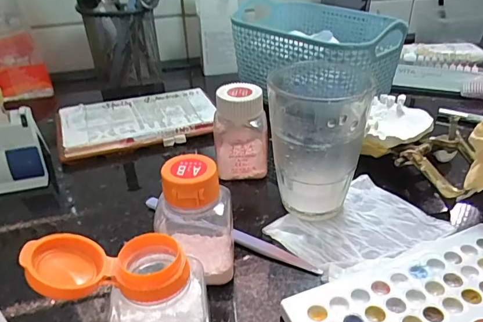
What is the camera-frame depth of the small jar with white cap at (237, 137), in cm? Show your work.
Edges: (238, 82), (242, 179)
True span across the line of sight: about 7.6 cm
Span in pixels = sqrt((242 - 238)^2 + (179 - 82)^2) = 97 px
Focal length: about 410 px
Distance from the camera = focal length * true span / span in pixels = 410 * 7.6 / 97 = 32.1 cm
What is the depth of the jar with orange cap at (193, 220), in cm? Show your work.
Edges: (207, 156), (207, 284)
True span across the line of sight: about 7.3 cm
Span in pixels = 284 - 156 = 128 px
Distance from the camera = focal length * true span / span in pixels = 410 * 7.3 / 128 = 23.4 cm
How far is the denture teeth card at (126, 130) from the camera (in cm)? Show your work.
Edges: (57, 136), (215, 110)
True span across the line of sight: about 15.6 cm
Span in pixels = sqrt((215 - 57)^2 + (136 - 110)^2) = 160 px
Distance from the camera = focal length * true span / span in pixels = 410 * 15.6 / 160 = 40.0 cm
